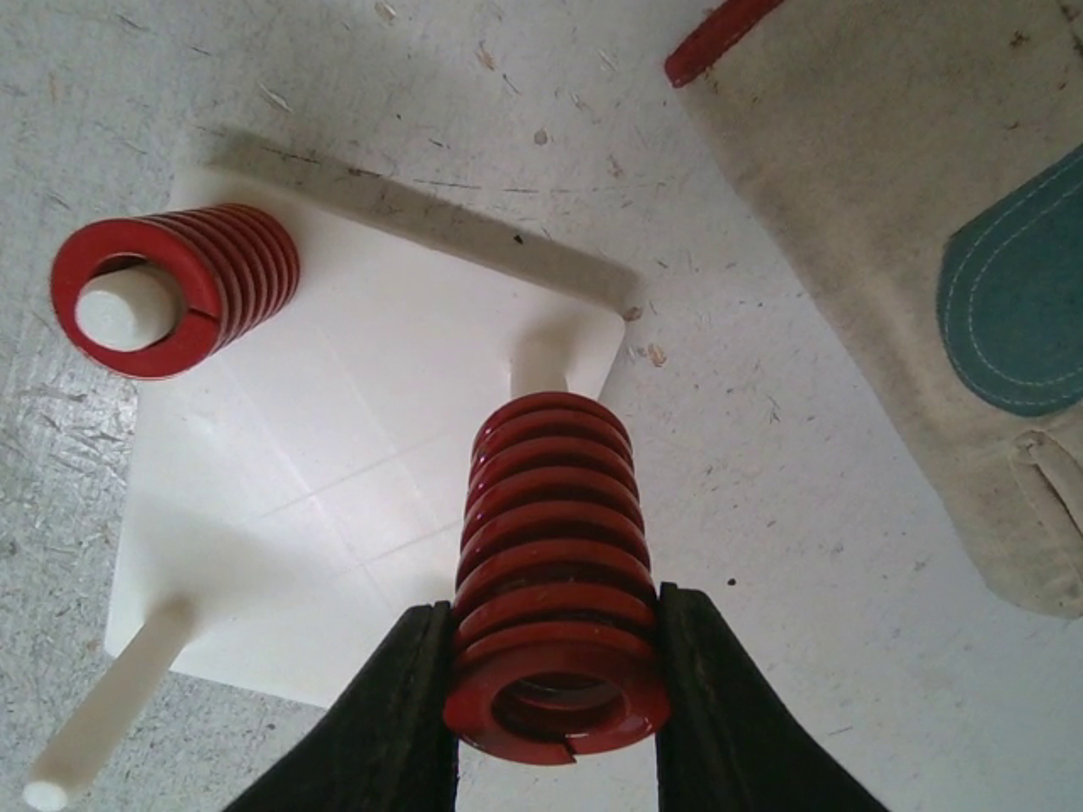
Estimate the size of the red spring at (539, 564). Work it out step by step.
Physical size ~ 5.7 cm
Opposite edges: (521, 397), (562, 764)
Size in pixels = sqrt((562 - 521)**2 + (764 - 397)**2) = 369 px
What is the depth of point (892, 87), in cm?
16.1
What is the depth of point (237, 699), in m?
0.239
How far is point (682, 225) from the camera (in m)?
0.181
